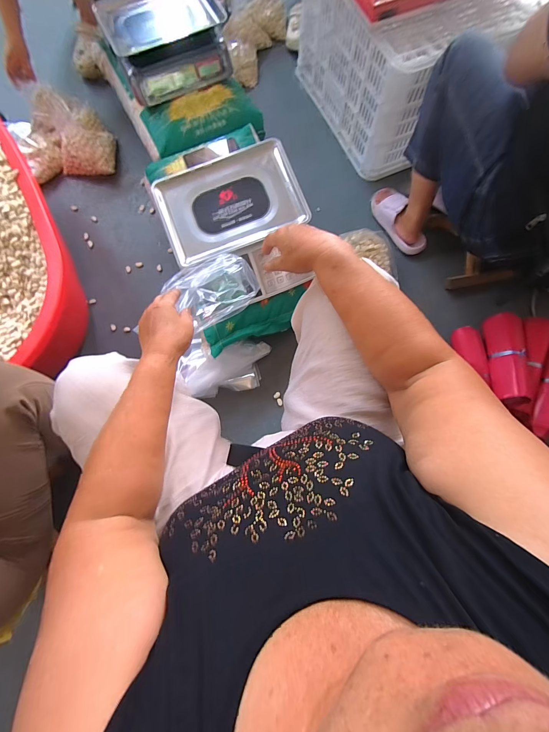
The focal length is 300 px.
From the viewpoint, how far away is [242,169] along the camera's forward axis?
730mm

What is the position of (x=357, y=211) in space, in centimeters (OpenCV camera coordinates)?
(27.1, -50.5, 97.4)

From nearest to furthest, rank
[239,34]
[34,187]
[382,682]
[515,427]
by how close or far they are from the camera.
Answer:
[382,682] → [515,427] → [34,187] → [239,34]

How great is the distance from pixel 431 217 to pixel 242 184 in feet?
2.010

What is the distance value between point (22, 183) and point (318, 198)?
0.832 metres

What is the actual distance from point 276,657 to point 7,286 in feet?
3.098

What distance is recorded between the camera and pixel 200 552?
267mm

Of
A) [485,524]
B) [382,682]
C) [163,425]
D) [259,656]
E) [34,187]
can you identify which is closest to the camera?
[382,682]

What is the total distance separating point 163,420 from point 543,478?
1.256 feet

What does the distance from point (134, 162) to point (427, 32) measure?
0.932 m

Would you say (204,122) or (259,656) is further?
(204,122)

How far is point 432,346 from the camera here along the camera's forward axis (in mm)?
353

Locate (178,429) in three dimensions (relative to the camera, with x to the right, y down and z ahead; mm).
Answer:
(-147, 97, 456)

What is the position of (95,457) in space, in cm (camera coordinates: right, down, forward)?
(-21.2, 10.8, 35.1)

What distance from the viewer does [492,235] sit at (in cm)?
66.4

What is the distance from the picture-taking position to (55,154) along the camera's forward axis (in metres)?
1.006

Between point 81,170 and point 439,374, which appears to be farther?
point 81,170

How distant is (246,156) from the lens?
73.2 centimetres

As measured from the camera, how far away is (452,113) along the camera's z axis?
67.6 cm

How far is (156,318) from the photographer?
0.432 meters

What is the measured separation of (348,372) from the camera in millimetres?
439

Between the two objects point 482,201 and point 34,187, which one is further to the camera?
point 34,187

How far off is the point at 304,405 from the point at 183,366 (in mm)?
469
